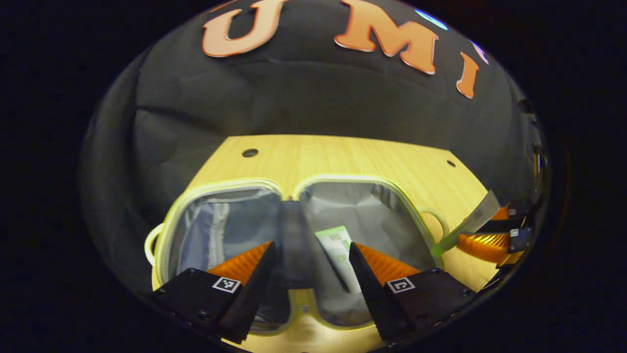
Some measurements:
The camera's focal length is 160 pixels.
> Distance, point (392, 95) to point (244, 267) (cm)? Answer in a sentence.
The actual distance between point (392, 95) and point (244, 267) is close to 62.1 centimetres.
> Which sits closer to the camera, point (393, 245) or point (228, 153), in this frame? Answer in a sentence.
The nearer to the camera, of point (393, 245) and point (228, 153), is point (393, 245).
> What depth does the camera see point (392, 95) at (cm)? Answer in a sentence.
From where the picture was taken, point (392, 95) is about 42.4 centimetres away.
